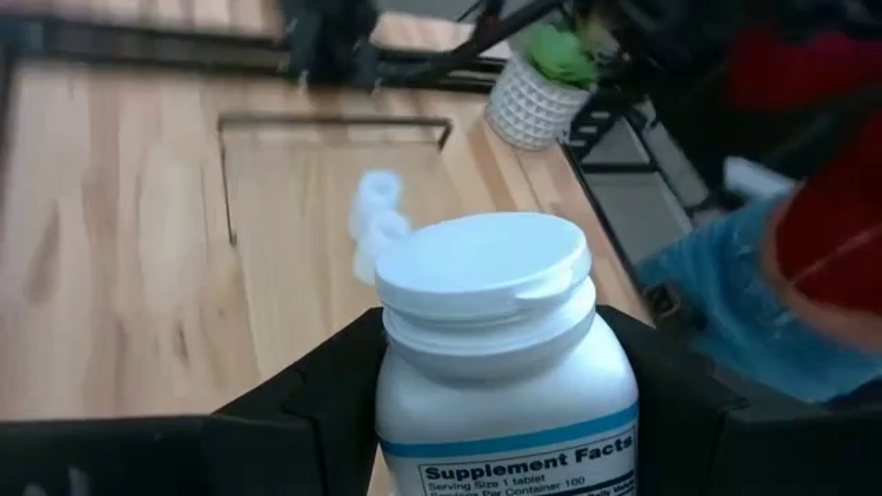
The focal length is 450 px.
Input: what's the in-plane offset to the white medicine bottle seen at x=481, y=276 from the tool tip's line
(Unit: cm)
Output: Left by 0.4cm, up by 2.7cm
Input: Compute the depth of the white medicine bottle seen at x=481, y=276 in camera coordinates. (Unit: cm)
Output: 7.2cm
